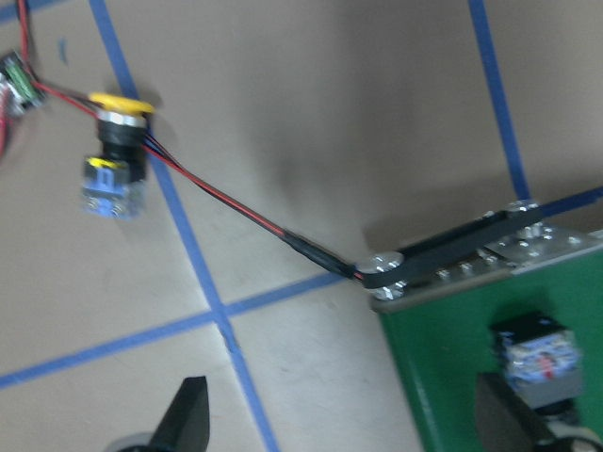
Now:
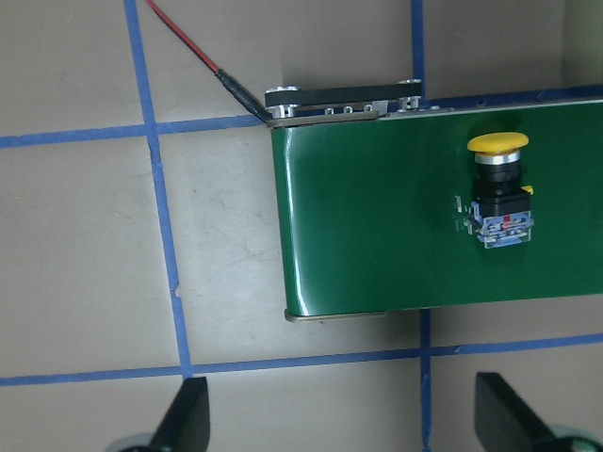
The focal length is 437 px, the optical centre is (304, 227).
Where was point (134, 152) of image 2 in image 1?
[205, 342]
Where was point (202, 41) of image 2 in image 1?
[257, 205]
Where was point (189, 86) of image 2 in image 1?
[253, 256]
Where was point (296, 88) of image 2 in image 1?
[397, 263]
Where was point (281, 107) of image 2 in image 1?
[385, 289]
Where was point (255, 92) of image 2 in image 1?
[332, 247]
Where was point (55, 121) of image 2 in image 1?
[110, 330]
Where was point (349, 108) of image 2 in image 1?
[467, 267]
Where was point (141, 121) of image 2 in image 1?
[206, 307]
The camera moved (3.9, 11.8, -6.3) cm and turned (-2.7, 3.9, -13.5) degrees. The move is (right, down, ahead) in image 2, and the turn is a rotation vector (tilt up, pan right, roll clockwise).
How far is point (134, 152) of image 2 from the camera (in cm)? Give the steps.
Same point in image 1: (205, 342)
Lens distortion: small
Corrected for the turn = (205, 342) rotated by (2.7, -3.9, 13.5) degrees = (152, 293)
Shift in y = 293 − 152 = 141 px
Pixels from centre = 293 − 227 = 66 px
Depth = (focal length × move down − pixels from centre × move ahead) / shift = (437 × 11.8 − 66 × (-6.3)) / 141 = (5156.6 − (-415.8)) / 141 = 5572.4 / 141 = 39.5 cm
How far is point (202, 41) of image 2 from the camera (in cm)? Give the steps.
Same point in image 1: (257, 205)
Lens distortion: small
Corrected for the turn = (257, 205) rotated by (2.7, -3.9, 13.5) degrees = (236, 170)
Shift in y = 170 − 41 = 129 px
Pixels from centre = 170 − 227 = -57 px
Depth = (focal length × move down − pixels from centre × move ahead) / shift = (437 × 11.8 − (-57) × (-6.3)) / 129 = (5156.6 − 359.1) / 129 = 4797.5 / 129 = 37.2 cm
